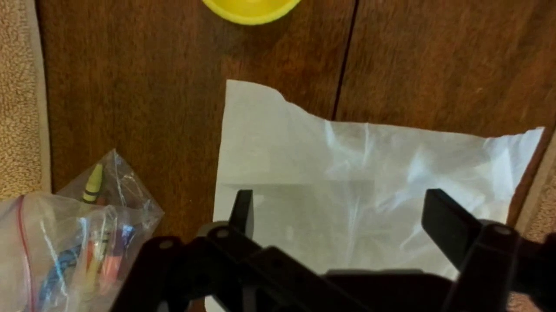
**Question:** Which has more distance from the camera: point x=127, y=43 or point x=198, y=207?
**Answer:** That would be point x=198, y=207.

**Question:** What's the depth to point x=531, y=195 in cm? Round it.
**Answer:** 21 cm from the camera.

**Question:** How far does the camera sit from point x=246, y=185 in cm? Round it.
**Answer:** Point x=246, y=185 sits about 21 cm away.

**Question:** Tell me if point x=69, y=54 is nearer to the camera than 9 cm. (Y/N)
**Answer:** N

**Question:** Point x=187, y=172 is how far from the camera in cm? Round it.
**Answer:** The depth is 21 cm.

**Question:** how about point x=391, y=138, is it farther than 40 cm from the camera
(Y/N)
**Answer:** N

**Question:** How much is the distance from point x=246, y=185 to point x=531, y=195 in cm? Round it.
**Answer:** Somewhere around 19 cm.

